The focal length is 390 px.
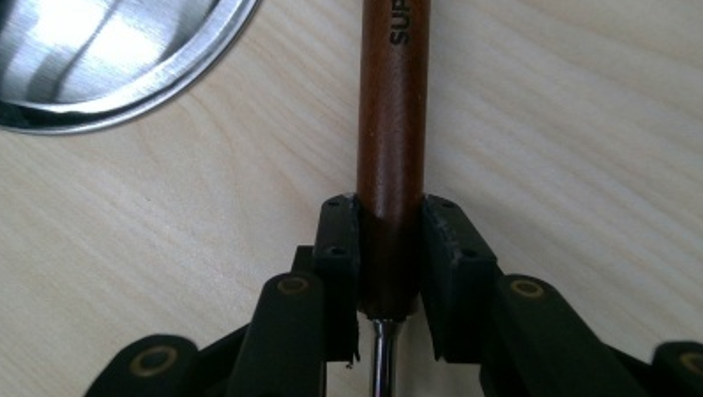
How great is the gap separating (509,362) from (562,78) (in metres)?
0.091

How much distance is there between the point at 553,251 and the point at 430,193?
0.133 feet

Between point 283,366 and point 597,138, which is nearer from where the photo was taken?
point 283,366

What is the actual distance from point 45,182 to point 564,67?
17.1 centimetres

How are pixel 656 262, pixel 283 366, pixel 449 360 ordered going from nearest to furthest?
pixel 283 366
pixel 449 360
pixel 656 262

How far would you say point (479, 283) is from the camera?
7.0 cm

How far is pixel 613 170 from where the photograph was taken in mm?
114

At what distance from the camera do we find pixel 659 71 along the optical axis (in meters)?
0.113

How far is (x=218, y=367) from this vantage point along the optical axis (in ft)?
0.206

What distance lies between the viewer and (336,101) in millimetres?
121

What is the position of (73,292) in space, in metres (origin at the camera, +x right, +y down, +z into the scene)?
(-0.092, 0.031, 0.126)

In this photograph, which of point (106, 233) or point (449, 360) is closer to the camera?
point (449, 360)

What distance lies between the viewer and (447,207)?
0.089 metres

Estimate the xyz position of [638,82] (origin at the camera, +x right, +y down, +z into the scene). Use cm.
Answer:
(8.5, -3.5, 11.4)

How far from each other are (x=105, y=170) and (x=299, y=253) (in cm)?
8.2

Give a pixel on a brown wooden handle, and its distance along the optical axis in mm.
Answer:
[393,143], 86 mm

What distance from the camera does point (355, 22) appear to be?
12.1cm

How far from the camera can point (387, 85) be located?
0.280ft
